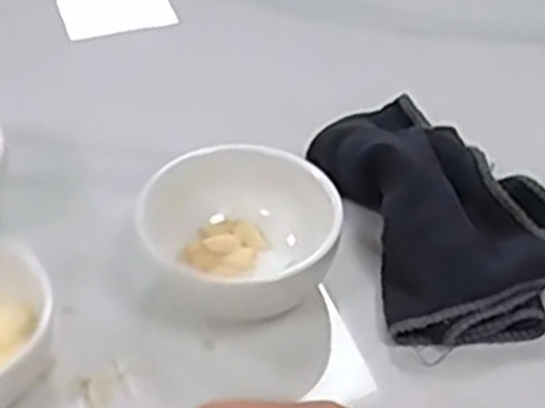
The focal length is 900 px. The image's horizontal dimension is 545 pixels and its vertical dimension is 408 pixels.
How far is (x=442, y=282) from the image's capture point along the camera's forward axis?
420mm

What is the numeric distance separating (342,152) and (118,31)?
251 mm

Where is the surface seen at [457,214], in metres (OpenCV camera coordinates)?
(0.089, 0.005, 0.435)

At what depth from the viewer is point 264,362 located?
0.410 metres

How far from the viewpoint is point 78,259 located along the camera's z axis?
0.467 meters

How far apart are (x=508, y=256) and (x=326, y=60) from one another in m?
0.273

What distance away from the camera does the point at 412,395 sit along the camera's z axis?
407mm

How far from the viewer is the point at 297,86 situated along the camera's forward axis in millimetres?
662

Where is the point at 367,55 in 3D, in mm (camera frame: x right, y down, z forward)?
(68, -106, 647)

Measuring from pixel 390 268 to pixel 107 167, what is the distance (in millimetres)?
178

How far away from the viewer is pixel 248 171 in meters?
0.453

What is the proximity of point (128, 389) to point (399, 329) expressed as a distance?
127mm

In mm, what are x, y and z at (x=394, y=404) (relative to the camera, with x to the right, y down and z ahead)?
(55, 91, 405)

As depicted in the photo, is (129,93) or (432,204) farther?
(129,93)

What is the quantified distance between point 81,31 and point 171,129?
0.096m

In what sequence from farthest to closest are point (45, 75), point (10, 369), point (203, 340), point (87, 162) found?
point (45, 75) → point (87, 162) → point (203, 340) → point (10, 369)

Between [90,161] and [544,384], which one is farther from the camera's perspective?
[90,161]

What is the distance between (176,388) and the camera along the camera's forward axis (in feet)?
1.301

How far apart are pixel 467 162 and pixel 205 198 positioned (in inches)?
5.29

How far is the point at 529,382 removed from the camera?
410 mm

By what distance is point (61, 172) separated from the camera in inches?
19.77

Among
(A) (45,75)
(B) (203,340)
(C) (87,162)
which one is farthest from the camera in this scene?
(A) (45,75)

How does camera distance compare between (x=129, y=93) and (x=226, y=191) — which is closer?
(x=226, y=191)
